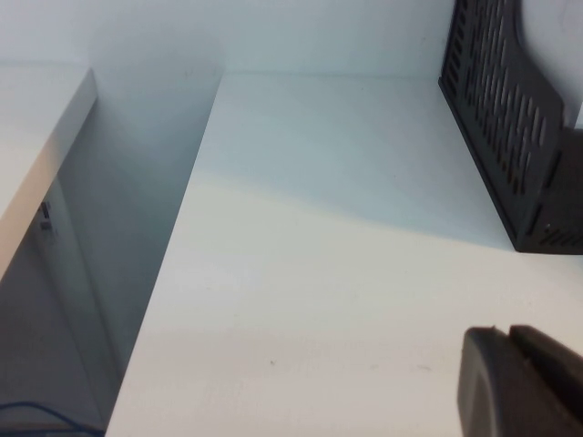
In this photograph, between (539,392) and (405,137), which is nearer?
(539,392)

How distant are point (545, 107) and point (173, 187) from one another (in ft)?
1.419

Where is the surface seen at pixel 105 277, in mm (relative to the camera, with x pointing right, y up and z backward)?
(-250, -70, -755)

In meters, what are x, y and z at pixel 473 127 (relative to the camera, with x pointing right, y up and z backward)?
(0.161, 0.085, -0.480)

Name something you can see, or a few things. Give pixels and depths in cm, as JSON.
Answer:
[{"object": "stand", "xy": [510, 137], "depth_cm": 41.0}]

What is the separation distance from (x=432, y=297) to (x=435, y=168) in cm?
15.0

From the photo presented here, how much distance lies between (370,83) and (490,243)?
0.254m

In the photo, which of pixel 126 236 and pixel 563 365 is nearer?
pixel 563 365

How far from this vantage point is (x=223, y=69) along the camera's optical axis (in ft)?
1.874

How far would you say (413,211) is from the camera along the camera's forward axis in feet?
1.350

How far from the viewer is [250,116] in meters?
0.514

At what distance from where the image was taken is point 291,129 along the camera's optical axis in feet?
1.634

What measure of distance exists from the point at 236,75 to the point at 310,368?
1.215ft

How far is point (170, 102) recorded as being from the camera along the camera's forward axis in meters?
0.593

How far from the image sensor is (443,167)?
460 mm

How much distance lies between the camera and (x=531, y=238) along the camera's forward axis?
376mm

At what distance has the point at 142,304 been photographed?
792mm

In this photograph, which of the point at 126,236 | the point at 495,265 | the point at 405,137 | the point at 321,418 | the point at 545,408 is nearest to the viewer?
the point at 545,408
